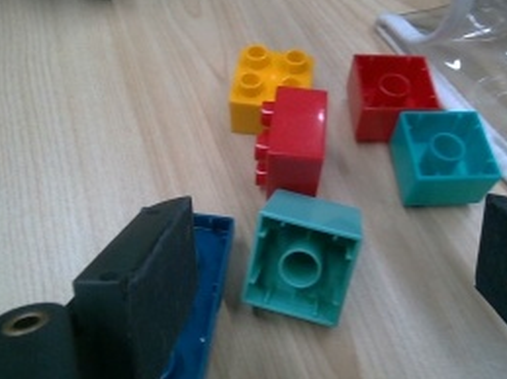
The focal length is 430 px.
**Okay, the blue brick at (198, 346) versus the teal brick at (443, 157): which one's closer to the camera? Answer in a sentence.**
The blue brick is in front.

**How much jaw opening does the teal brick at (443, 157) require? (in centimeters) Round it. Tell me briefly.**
Around 4 cm across.

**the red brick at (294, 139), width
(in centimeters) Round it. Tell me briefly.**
Looks like 2 cm.

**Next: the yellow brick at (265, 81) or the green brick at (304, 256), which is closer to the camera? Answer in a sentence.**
Pretty sure it's the green brick.

